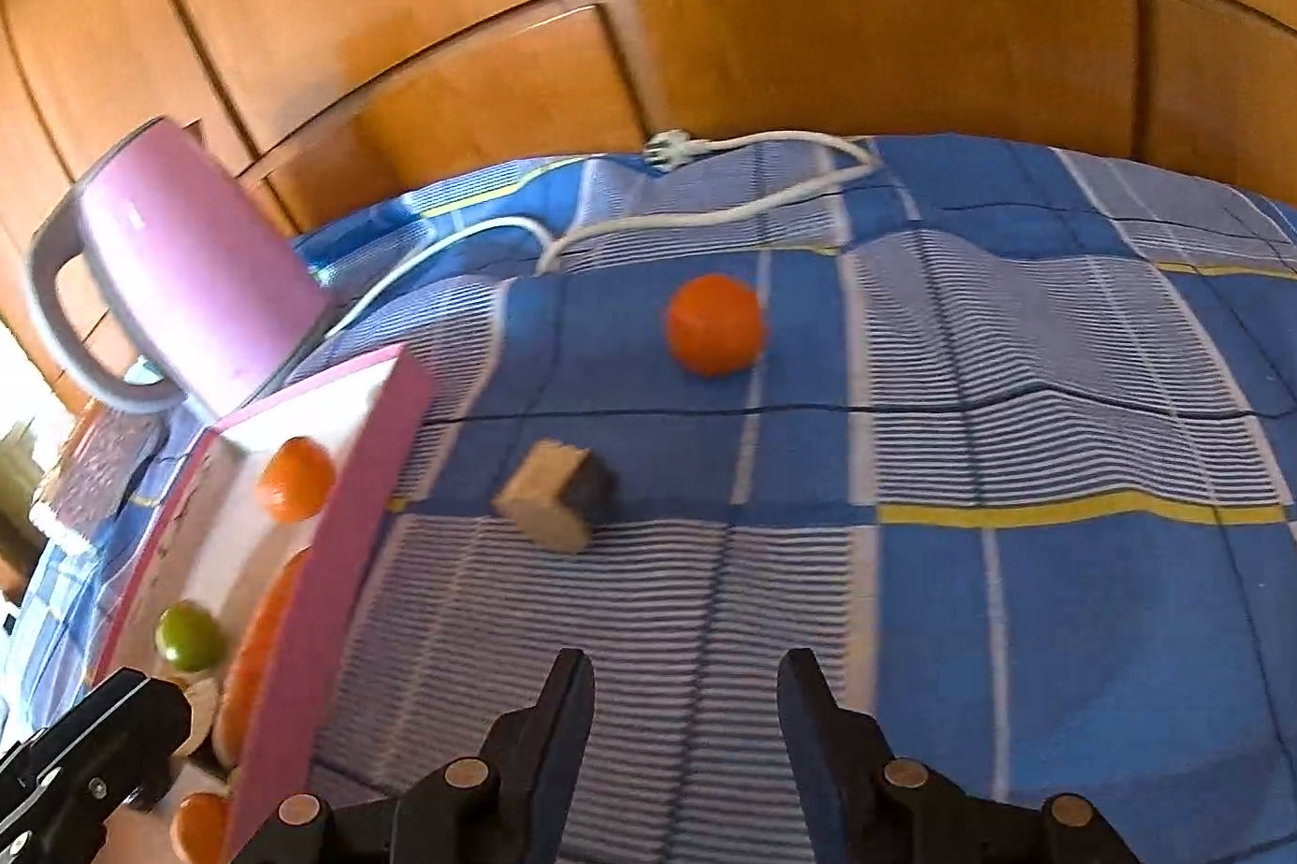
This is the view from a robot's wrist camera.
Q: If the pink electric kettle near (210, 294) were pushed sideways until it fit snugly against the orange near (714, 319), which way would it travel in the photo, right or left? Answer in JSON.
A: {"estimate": "right"}
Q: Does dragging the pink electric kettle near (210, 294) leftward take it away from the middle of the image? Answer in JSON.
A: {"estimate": "yes"}
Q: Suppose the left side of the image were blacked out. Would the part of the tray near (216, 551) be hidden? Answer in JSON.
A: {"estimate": "yes"}
